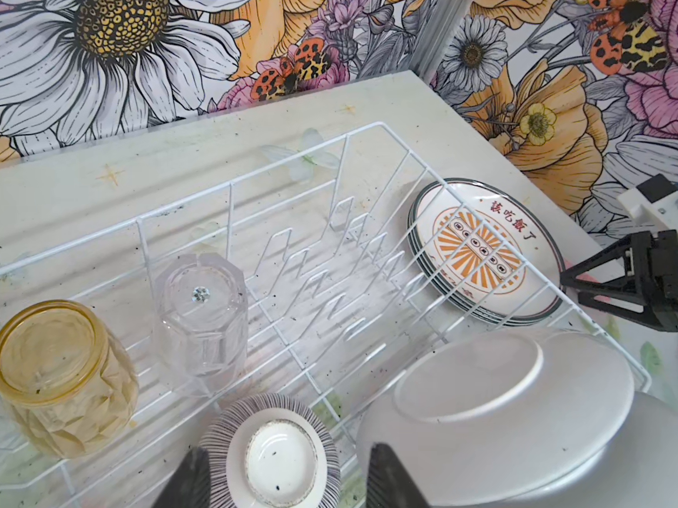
Would shifting the gripper to the right, as the camera sees it, shrink its sideways misalignment with the upturned yellow tumbler near (59, 370)?
Answer: no
Say the upturned yellow tumbler near (59, 370) is blown leftward. Does it drift toward the middle or the edge of the image?
Answer: the edge
